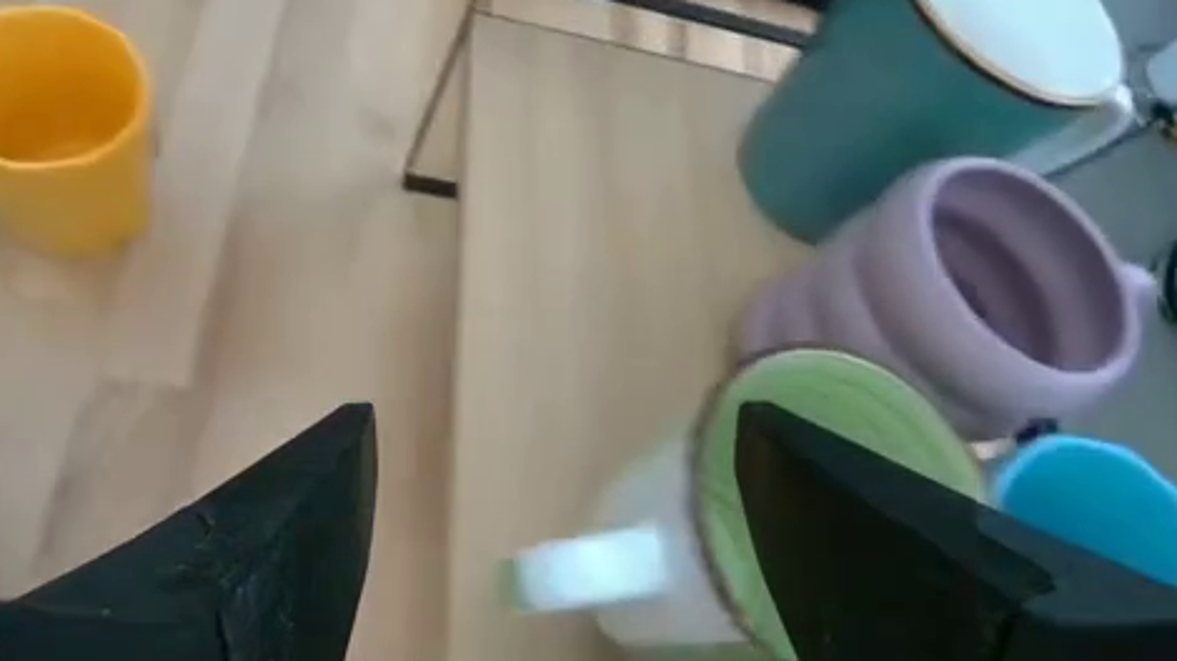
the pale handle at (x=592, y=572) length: 0.037 m
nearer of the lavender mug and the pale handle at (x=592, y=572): the pale handle
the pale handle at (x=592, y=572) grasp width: 0.016 m
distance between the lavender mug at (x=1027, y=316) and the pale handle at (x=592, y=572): 0.183 m
